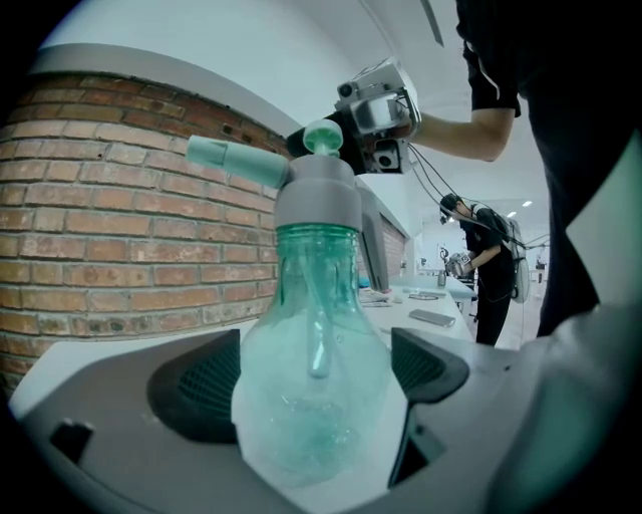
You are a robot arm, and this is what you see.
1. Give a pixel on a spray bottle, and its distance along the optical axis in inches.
(317, 302), 2.2 in
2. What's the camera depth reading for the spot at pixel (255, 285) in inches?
About 18.4 in
